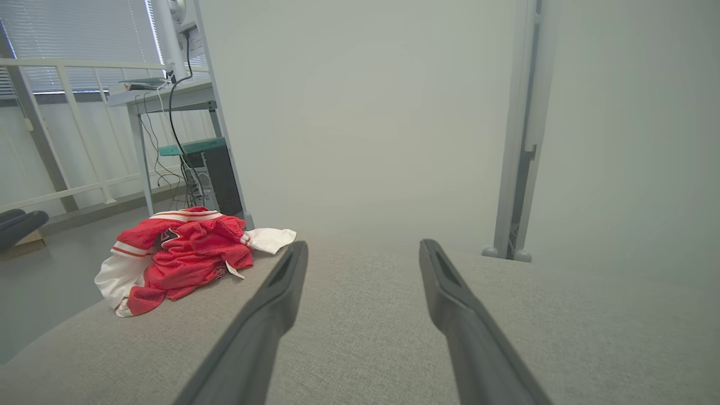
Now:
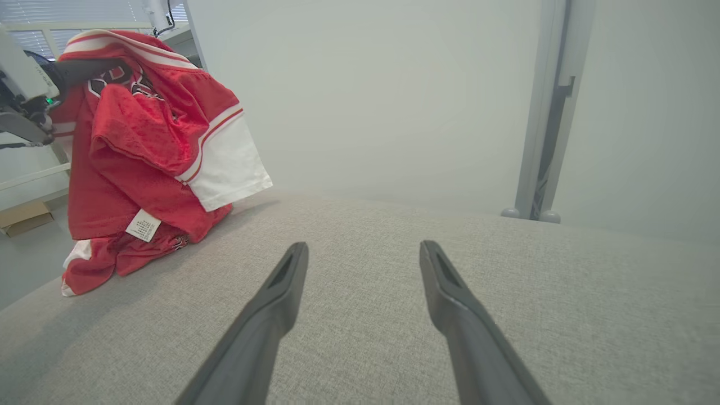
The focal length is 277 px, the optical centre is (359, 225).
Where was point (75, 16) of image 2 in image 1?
[88, 54]
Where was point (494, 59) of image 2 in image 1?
[473, 128]
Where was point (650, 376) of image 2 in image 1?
[578, 364]
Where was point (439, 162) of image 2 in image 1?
[429, 206]
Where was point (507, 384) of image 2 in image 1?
on the gripper
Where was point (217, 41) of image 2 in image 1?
[236, 95]
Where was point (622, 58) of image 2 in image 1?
[572, 132]
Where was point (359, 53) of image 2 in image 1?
[362, 116]
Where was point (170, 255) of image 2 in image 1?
[213, 283]
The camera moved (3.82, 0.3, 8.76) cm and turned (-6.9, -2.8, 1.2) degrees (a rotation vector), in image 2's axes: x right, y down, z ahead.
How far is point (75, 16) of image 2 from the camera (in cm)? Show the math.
Match in image 1: (88, 54)
Lens distortion: too large to triangulate
Depth ≈ 175.8 cm
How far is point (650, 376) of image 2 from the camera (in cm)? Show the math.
Match in image 1: (578, 364)
Lens distortion: too large to triangulate
Depth ≈ 14.5 cm
